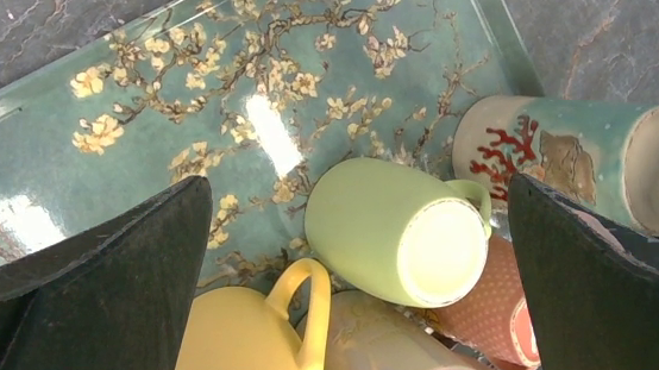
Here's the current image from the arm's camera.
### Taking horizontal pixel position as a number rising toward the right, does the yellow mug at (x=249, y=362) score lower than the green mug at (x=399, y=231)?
Yes.

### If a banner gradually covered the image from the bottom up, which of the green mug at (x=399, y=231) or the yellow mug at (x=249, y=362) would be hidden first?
The yellow mug.

